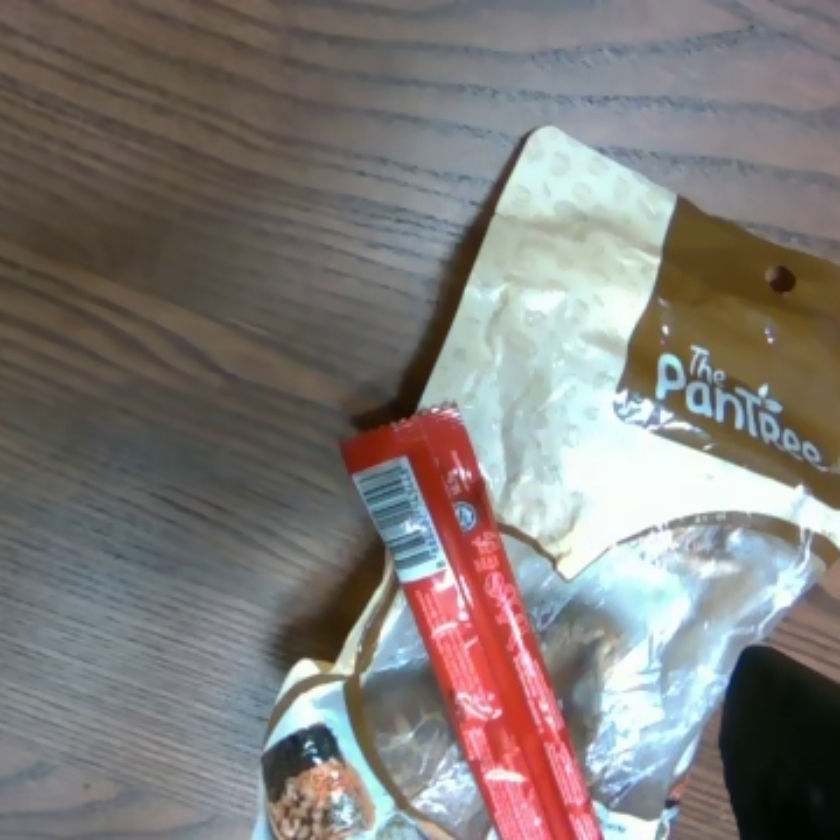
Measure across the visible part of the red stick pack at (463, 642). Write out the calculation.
True size ≈ 2.7 cm
Edge pixels: (429, 654), (526, 620)
Size in pixels = √((526 − 429)² + (654 − 620)²) = 103 px
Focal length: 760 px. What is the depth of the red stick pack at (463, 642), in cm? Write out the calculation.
Distance = focal length × true size / size in pixels = 760 × 2.7 / 103 = 19.9 cm
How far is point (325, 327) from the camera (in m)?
0.211
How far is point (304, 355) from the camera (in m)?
0.213
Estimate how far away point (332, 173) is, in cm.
20.0
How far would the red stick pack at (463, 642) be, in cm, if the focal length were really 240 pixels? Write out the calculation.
Distance = focal length × true size / size in pixels = 240 × 2.7 / 103 = 6.3 cm
